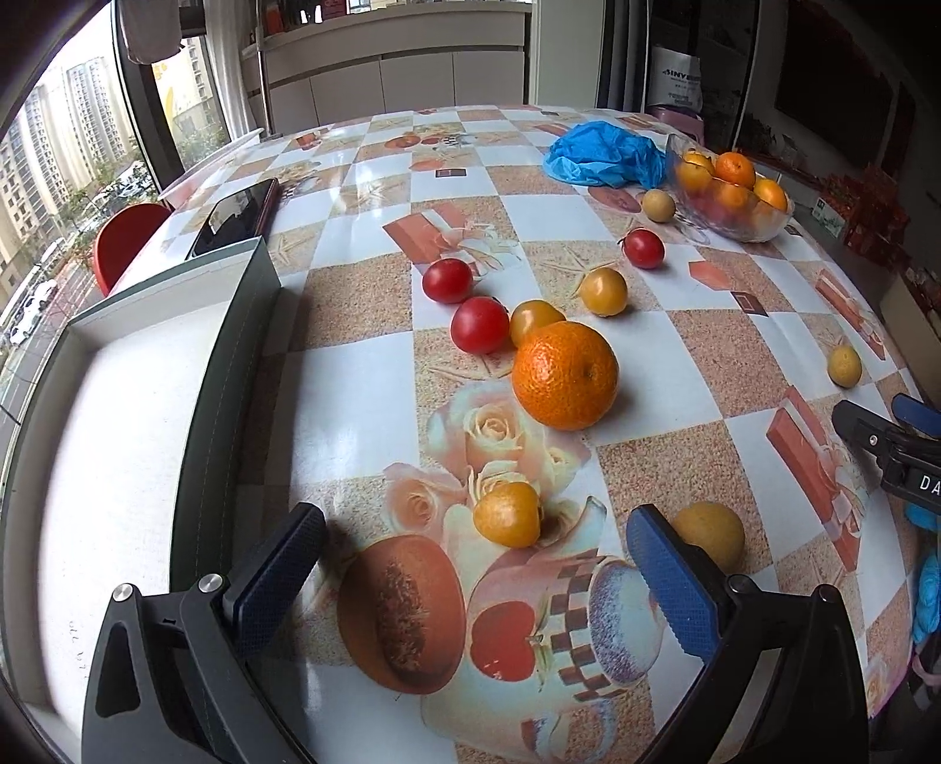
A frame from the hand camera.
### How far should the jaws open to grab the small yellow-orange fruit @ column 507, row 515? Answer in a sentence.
It measures about 2.0 centimetres.

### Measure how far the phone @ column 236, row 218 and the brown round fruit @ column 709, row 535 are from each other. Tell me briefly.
Estimated: 37.1 centimetres.

